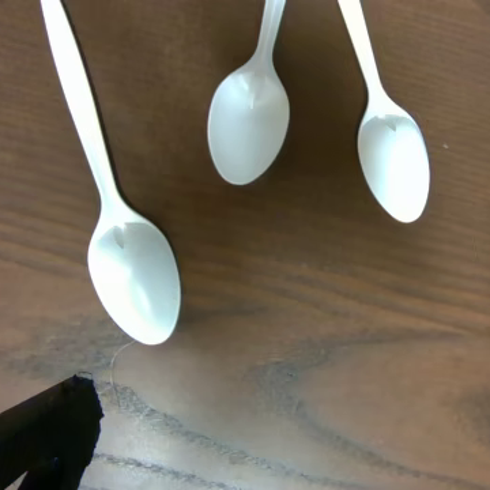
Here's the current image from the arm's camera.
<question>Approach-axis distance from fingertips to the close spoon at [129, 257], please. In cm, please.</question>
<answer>10.5 cm</answer>
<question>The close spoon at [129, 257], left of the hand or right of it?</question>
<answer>left</answer>
